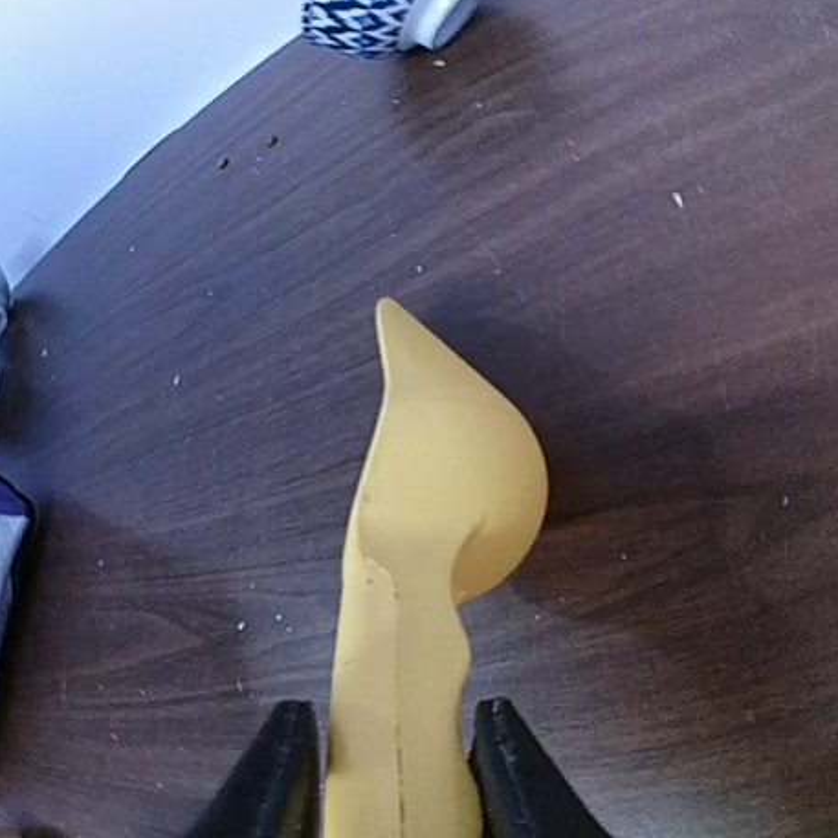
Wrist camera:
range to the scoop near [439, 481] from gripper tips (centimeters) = 5
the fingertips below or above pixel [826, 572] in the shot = below
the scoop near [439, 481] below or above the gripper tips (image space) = above
